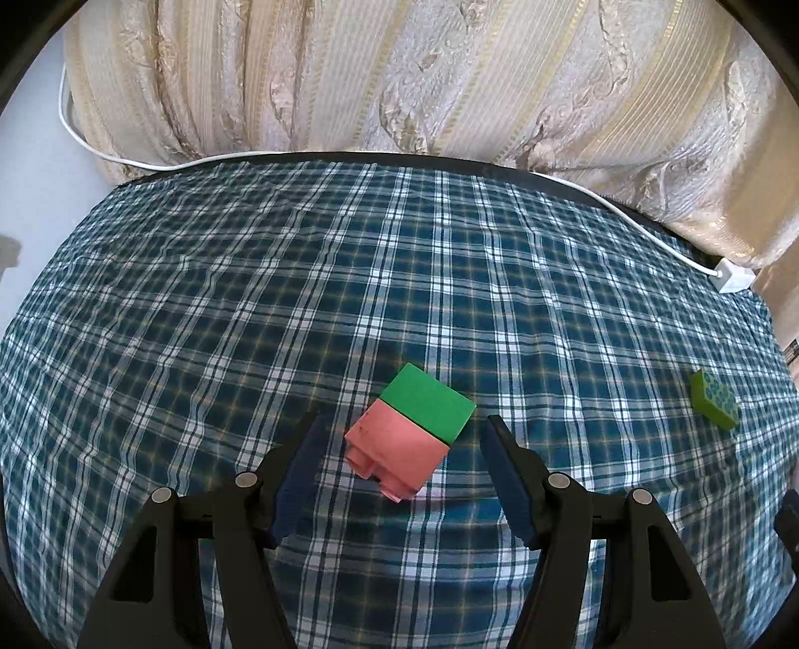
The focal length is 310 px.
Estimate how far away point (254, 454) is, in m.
0.118
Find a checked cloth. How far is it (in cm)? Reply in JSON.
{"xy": [212, 303], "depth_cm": 16.8}
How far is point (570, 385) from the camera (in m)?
0.152
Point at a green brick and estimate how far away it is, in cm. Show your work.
Position in the image: (434, 406)
Opposite edges: (392, 380), (464, 425)
Span in the image = √((464 − 392)² + (425 − 380)²) = 85 px
Actual span ≈ 3.1 cm
Depth = focal length × actual span ÷ span in the image = 310 × 3.1 ÷ 85 = 11.3 cm
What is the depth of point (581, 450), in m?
0.129
